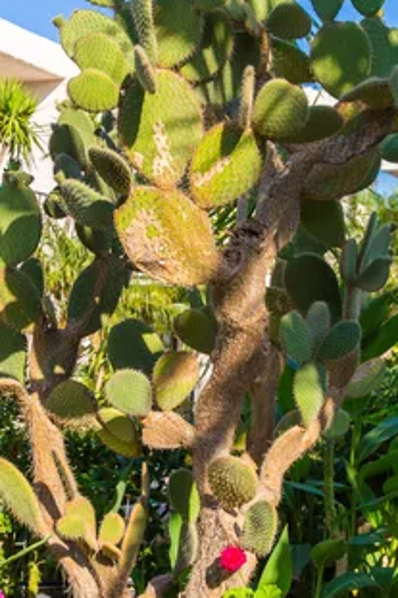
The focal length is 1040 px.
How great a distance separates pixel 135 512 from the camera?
338 cm

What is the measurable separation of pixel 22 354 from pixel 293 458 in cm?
92

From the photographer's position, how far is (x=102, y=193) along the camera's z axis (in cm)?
347

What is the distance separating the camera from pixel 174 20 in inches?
113

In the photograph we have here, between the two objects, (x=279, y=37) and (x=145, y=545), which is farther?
(x=145, y=545)

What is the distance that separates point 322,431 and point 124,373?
2.11ft

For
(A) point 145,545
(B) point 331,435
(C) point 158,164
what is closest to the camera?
(C) point 158,164

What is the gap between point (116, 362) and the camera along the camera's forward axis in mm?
3493

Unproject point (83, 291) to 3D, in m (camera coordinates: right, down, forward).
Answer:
(-0.38, -0.03, 3.45)

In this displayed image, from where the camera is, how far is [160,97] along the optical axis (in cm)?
282

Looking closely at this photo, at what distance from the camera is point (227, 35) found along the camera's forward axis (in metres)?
3.19

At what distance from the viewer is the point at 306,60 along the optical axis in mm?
3163

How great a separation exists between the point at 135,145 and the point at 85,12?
0.55 m

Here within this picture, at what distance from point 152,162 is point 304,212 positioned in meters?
0.77

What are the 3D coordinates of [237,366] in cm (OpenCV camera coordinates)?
(11, 20, 309)

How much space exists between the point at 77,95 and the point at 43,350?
89cm

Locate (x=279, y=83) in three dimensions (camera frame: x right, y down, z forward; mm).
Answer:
(222, -589, 2830)

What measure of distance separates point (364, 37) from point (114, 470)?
2.13m

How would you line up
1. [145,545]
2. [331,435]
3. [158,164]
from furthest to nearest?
[145,545] → [331,435] → [158,164]

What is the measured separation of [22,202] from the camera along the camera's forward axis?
10.9 ft

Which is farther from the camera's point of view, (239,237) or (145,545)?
(145,545)

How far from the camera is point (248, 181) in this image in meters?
2.89
